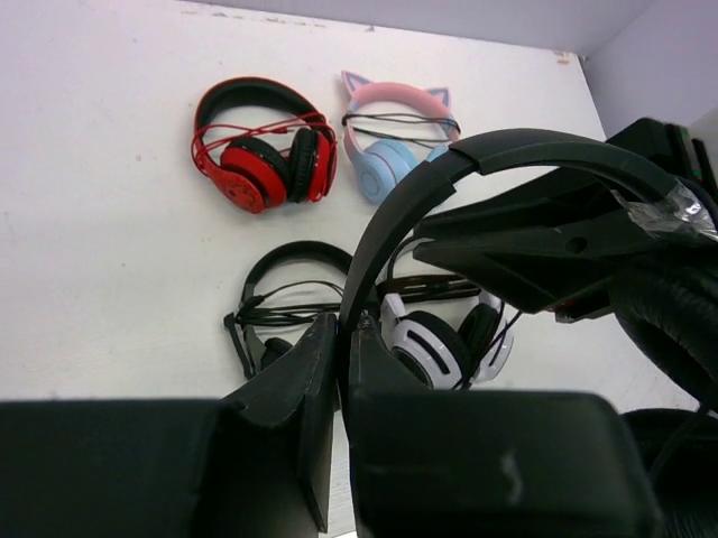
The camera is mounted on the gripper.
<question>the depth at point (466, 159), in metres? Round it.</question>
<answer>0.11 m or so.</answer>
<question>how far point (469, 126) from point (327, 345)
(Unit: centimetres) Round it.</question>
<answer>I get 67 cm.</answer>
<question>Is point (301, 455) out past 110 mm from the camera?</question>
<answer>no</answer>
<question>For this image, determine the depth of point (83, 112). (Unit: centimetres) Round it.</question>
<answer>Looks like 50 cm.</answer>
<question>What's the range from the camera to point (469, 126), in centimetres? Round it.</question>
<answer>About 70 cm.</answer>
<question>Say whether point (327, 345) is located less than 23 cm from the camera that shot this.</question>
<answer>yes</answer>
